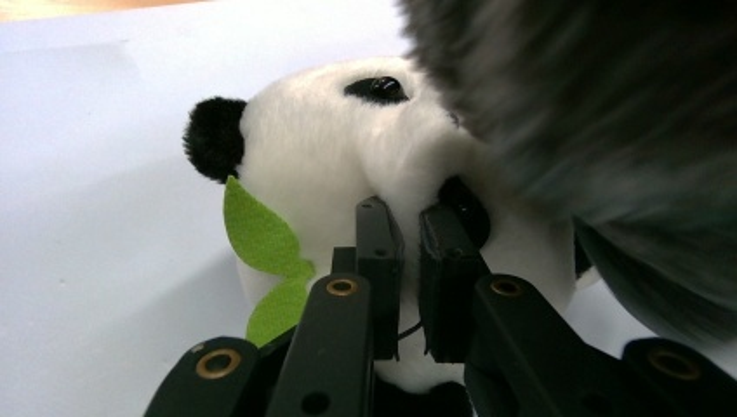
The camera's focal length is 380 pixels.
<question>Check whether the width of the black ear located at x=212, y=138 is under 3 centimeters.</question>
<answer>yes</answer>
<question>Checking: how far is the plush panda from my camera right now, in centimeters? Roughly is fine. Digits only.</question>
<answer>11</answer>
